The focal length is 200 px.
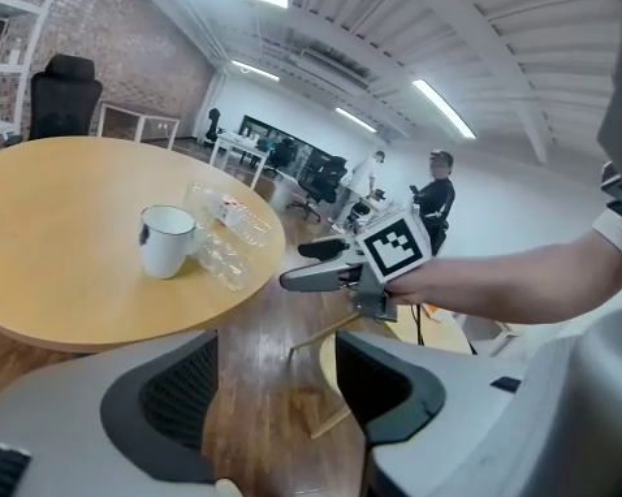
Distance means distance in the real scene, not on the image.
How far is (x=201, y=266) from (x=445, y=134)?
495.4 cm

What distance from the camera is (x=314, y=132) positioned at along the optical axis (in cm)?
506.2

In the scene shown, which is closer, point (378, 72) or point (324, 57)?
point (378, 72)

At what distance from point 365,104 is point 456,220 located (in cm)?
319.7

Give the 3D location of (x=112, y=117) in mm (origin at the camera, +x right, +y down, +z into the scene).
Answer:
(-2918, -1943, 1650)

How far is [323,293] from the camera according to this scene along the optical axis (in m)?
1.80

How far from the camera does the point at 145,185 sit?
429 mm

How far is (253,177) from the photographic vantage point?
4.06m

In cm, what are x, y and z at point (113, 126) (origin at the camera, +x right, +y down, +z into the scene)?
(-299.0, -185.7, 176.7)

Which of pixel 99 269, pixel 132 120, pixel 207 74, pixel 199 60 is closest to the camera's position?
pixel 99 269

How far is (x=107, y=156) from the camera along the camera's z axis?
0.42 metres

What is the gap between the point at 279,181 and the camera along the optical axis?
4942 mm

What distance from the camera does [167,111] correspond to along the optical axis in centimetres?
297.1

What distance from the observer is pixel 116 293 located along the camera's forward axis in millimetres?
188

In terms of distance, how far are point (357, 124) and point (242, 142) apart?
4.04 meters

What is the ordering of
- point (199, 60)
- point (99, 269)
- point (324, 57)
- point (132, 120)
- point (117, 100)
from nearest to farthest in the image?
1. point (99, 269)
2. point (117, 100)
3. point (132, 120)
4. point (324, 57)
5. point (199, 60)

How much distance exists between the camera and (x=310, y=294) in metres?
1.69

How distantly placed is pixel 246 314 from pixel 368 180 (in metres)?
3.20

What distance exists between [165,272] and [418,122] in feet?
18.15

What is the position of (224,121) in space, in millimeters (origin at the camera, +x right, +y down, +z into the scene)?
(-2431, -3701, 4657)

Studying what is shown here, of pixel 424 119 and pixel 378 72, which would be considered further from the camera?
pixel 424 119

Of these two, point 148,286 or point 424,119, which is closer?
point 148,286

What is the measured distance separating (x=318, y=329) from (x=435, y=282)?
50.70 inches
